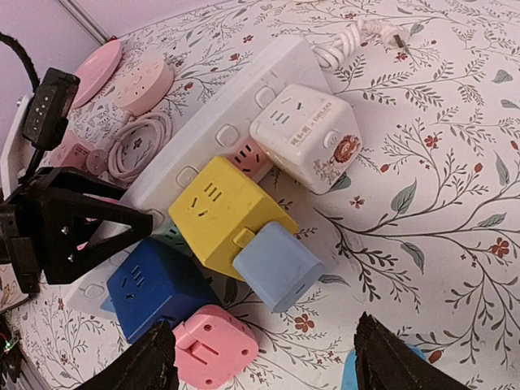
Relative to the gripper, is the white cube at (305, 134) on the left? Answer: no
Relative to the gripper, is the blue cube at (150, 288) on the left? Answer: yes
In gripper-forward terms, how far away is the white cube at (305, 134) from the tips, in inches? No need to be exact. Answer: 4 in more.
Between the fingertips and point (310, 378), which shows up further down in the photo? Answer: Point (310, 378) is further down in the photo.
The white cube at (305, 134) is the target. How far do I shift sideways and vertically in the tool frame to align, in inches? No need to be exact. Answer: It's 1 in to the right and 2 in up.
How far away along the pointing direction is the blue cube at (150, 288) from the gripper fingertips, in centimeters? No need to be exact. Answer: 6 cm in the pointing direction.
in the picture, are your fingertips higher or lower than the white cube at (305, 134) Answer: In the picture, the fingertips appear lower than the white cube at (305, 134).
